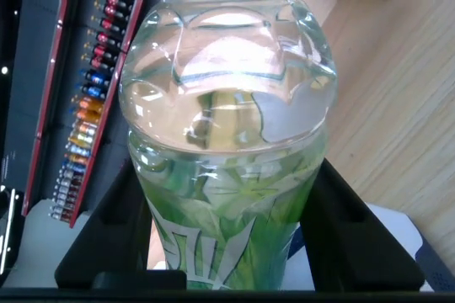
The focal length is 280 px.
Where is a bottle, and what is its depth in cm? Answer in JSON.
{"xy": [92, 76], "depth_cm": 172.7}
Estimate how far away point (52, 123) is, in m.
1.894
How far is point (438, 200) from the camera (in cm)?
18.4
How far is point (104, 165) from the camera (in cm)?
208.0
